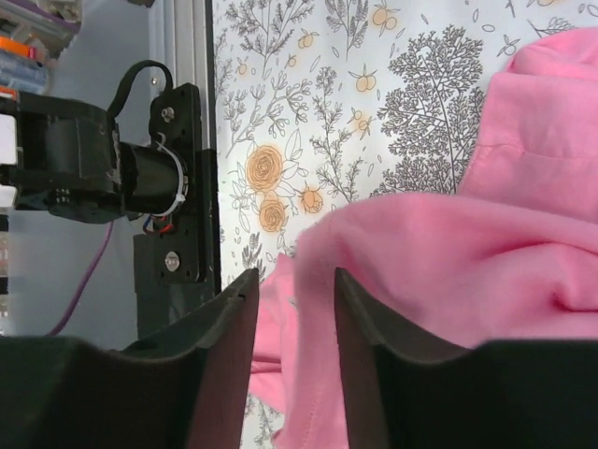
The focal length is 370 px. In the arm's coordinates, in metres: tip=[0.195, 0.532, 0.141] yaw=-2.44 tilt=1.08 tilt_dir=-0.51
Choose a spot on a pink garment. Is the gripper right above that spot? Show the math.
Pink garment: at (495, 259)
Where the gripper would land: (326, 274)
Error right in the picture ≈ 0.067 m
Error up in the picture ≈ 0.006 m
Picture right, in the arm's axes = (cos(yaw), sin(yaw)) = (cos(-2.44), sin(-2.44)) = (-0.764, -0.645)
Picture up, in the arm's axes = (-sin(yaw), cos(yaw)) = (0.645, -0.764)
Move = error right × picture right + error up × picture up = 0.067 × (-0.764, -0.645) + 0.006 × (0.645, -0.764) = (-0.047, -0.048) m
Goal = tip + move = (0.195, 0.532) + (-0.047, -0.048) = (0.148, 0.484) m
Distance to move = √((-0.047)² + (-0.048)²) = 0.067 m
Lined up (within 0.02 m)? 0.067 ≥ 0.02, so no
